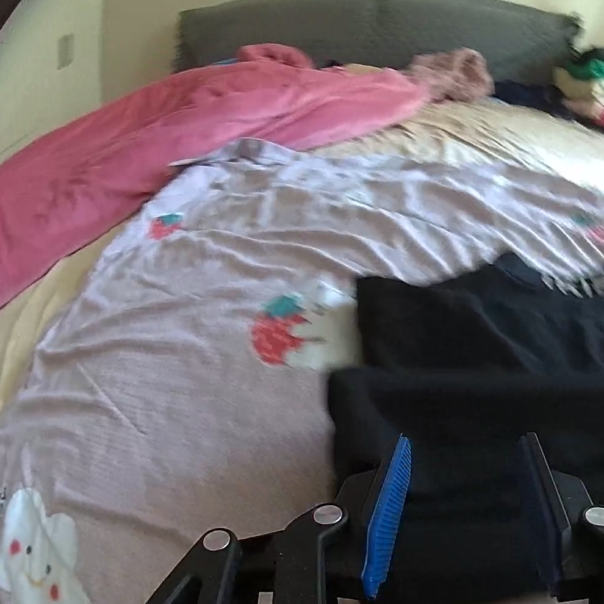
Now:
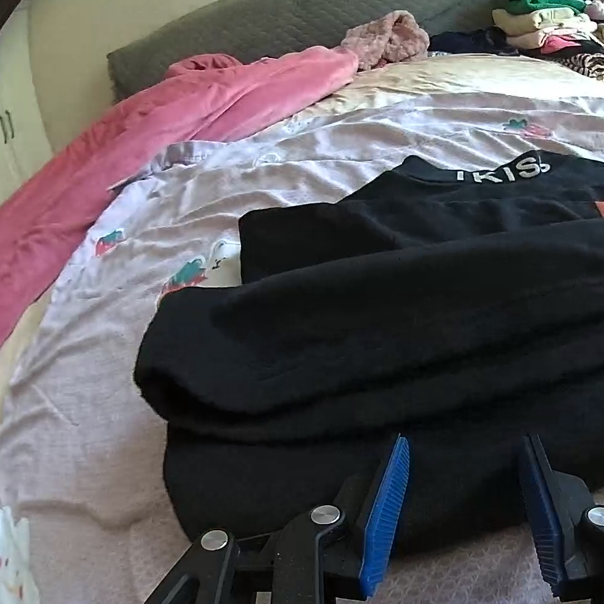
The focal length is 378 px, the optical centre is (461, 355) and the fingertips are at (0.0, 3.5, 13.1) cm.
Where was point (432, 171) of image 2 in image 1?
[524, 270]
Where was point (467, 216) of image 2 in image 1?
[559, 333]
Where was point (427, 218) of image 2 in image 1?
[529, 328]
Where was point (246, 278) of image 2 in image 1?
[373, 350]
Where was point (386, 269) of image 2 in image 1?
[521, 392]
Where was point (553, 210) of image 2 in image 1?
out of view
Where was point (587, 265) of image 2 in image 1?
out of view
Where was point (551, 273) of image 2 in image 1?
out of view
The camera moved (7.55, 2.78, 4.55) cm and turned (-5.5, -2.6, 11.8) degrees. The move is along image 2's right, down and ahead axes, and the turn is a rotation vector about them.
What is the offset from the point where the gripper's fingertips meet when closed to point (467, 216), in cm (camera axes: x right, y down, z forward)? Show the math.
Match in image 1: (559, 333)
Lens distortion: small
With the camera's turn undone = (559, 333) rotated by (5.5, 2.6, -11.8) degrees = (568, 274)
Disparity in x = 568 − 467 = 101 px
Pixels from centre = 568 − 461 = 107 px
Depth = (focal length × move right − pixels from centre × move ahead) ÷ disparity = (378 × 7.55 − 107 × 4.55) ÷ 101 = (2853.9 − 486.85) ÷ 101 = 2367.05 ÷ 101 = 23.4 cm
Right of the camera ≈ 0.4 cm
Down from the camera ≈ -9.0 cm
Offset = (right, down, depth) − fingertips = (0.4, -9.0, 23.4) − (0.0, 3.5, 13.1) = (0.4, -12.5, 10.3) cm
Would closing now pinch that exact spot? no
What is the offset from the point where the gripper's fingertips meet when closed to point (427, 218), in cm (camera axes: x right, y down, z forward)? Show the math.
Match in image 1: (529, 328)
Lens distortion: small
With the camera's turn undone = (529, 328) rotated by (5.5, 2.6, -11.8) degrees = (537, 275)
Disparity in x = 537 − 427 = 110 px
Pixels from centre = 537 − 461 = 76 px
Depth = (focal length × move right − pixels from centre × move ahead) ÷ disparity = (378 × 7.55 − 76 × 4.55) ÷ 110 = (2853.9 − 345.8) ÷ 110 = 2508.1 ÷ 110 = 22.8 cm
Right of the camera ≈ -2.1 cm
Down from the camera ≈ -8.7 cm
Offset = (right, down, depth) − fingertips = (-2.1, -8.7, 22.8) − (0.0, 3.5, 13.1) = (-2.1, -12.2, 9.7) cm
Would closing now pinch that exact spot? no
